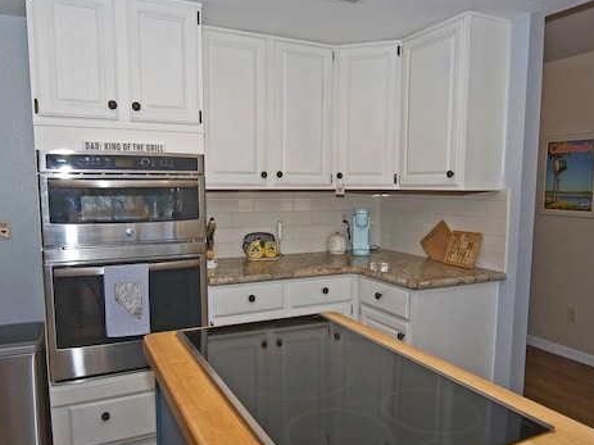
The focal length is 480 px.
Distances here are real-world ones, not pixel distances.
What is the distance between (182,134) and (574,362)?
360 centimetres

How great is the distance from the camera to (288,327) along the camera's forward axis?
1.66 metres

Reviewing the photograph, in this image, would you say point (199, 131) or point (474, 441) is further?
point (199, 131)

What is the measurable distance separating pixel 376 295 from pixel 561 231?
2214 millimetres

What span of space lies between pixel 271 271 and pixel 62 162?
1.24m

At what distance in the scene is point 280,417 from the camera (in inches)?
40.1

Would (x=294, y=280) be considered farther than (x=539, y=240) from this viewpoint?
No

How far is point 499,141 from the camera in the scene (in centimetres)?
276

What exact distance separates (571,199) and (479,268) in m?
1.66

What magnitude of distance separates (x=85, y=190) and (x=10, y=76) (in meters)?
1.01

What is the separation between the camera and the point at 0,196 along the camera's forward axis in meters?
2.75

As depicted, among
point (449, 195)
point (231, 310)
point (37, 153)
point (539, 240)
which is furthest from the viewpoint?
point (539, 240)

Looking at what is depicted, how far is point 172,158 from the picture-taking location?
2.43m

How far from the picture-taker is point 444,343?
2.66 metres

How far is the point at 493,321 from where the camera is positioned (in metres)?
2.79

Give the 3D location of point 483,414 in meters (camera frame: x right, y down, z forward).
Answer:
(0.40, 0.41, 1.01)

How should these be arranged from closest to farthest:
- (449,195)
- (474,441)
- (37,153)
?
(474,441) < (37,153) < (449,195)

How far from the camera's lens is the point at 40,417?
2.35 meters

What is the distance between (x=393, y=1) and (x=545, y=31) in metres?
1.58

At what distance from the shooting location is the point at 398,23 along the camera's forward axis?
277cm

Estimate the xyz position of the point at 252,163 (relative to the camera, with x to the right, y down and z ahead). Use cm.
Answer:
(-27, -36, 294)

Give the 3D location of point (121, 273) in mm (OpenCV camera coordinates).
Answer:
(-859, 252, 2332)

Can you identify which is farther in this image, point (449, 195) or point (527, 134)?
point (449, 195)
